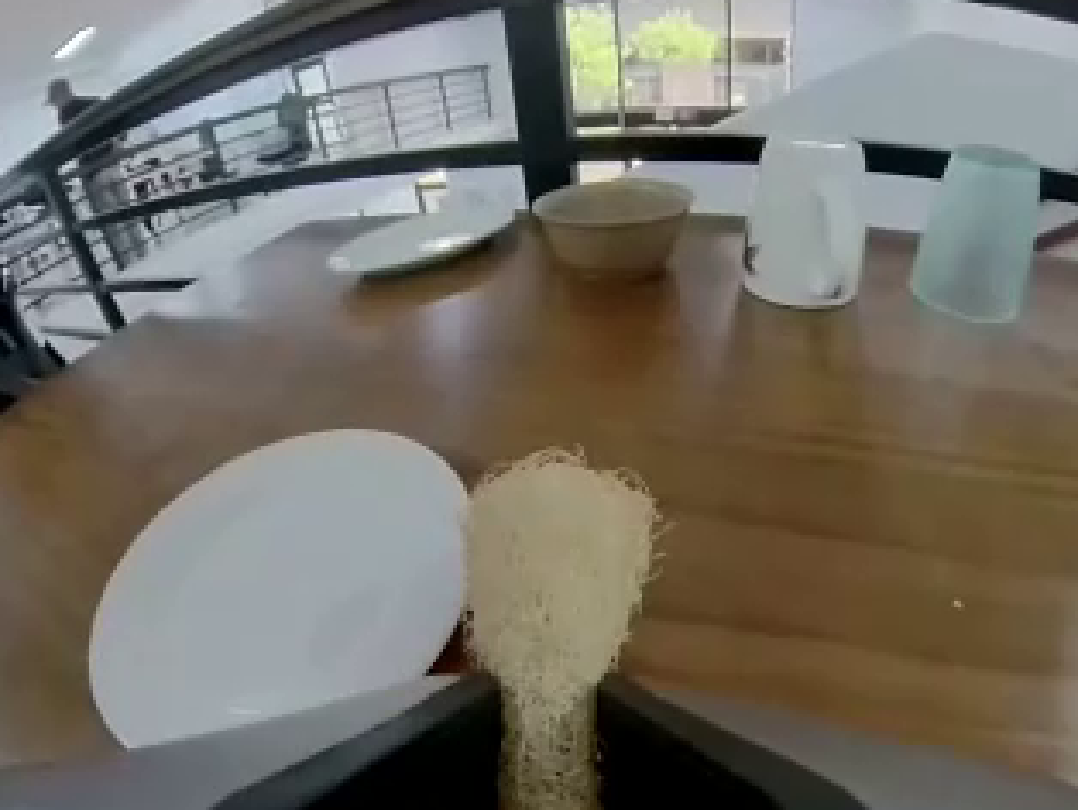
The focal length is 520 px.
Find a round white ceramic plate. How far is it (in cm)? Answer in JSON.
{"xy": [382, 252], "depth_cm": 44.2}
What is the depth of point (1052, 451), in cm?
18.1
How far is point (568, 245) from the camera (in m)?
0.334
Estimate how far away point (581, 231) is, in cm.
31.8
